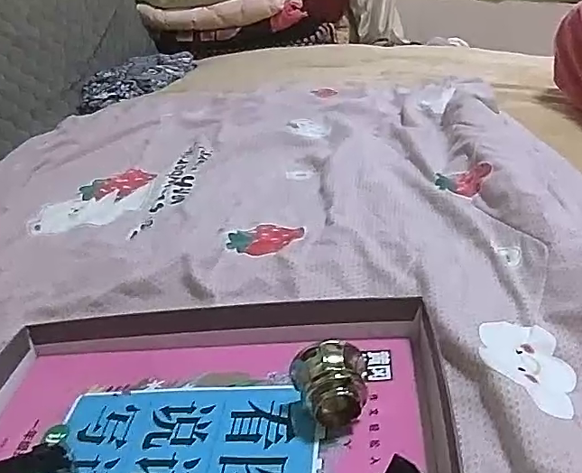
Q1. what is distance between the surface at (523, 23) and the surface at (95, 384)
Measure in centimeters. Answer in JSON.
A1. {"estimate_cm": 286.5}

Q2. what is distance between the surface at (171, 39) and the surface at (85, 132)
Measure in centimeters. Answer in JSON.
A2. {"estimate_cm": 104.5}

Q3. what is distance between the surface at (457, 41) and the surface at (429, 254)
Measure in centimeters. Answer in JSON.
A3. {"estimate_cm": 216.1}

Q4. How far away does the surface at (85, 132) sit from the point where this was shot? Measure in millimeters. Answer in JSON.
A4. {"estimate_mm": 960}

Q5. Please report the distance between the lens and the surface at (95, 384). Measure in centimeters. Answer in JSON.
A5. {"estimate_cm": 36.3}

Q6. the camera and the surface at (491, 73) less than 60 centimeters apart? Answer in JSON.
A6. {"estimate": false}

